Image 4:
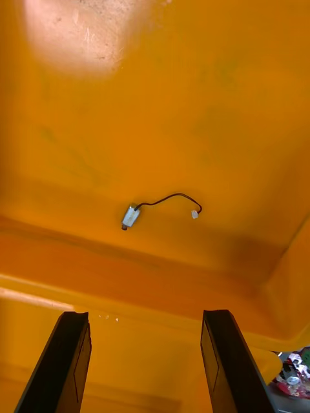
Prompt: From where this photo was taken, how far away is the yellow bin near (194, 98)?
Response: Looks like 199 mm.

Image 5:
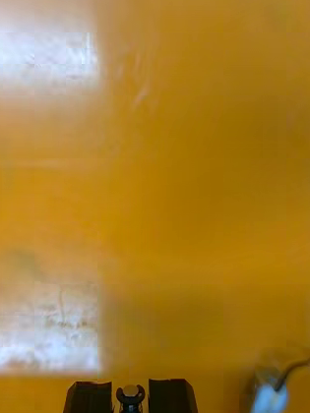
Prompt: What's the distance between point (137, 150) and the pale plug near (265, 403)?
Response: Around 104 mm, point to point.

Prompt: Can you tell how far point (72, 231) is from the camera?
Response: 130 mm, roughly.

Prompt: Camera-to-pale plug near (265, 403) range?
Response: I'd estimate 143 mm.

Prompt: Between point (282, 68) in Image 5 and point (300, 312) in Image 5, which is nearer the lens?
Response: That would be point (282, 68) in Image 5.

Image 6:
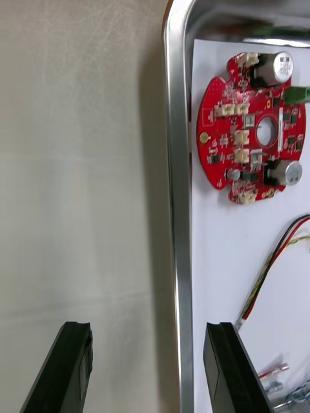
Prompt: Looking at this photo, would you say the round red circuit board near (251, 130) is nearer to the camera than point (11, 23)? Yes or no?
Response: No.

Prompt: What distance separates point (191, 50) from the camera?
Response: Around 150 mm.

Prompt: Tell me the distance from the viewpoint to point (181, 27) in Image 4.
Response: 179 mm or so.

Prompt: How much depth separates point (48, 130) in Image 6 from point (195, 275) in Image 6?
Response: 48 mm farther.

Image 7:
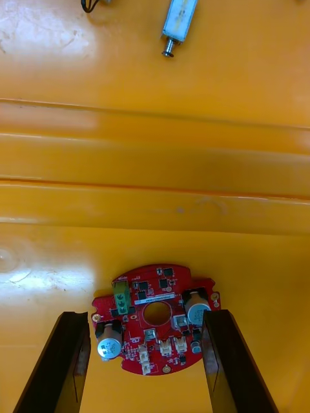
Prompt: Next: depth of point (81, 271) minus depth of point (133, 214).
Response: It's 82 mm farther away.

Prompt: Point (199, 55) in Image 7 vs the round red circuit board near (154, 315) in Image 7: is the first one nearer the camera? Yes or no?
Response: Yes.

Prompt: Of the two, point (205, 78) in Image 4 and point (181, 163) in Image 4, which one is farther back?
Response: Point (181, 163) in Image 4 lies farther out.

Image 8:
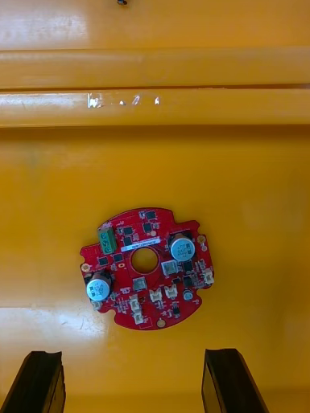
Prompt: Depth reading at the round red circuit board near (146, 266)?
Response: 228 mm.

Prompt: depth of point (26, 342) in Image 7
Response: 190 mm.

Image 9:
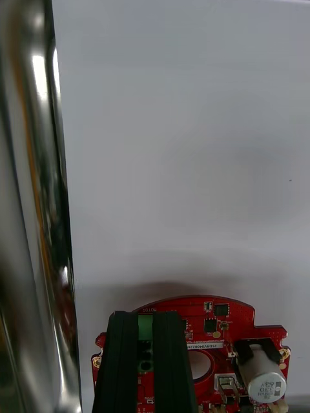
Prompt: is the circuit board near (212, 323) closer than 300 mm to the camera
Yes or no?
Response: Yes.

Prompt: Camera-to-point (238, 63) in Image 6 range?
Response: It's roughly 146 mm from the lens.

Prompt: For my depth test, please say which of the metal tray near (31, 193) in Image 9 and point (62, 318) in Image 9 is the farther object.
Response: It's point (62, 318) in Image 9.

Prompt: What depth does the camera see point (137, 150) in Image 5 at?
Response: About 123 mm.

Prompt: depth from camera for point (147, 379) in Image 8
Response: Close to 266 mm.

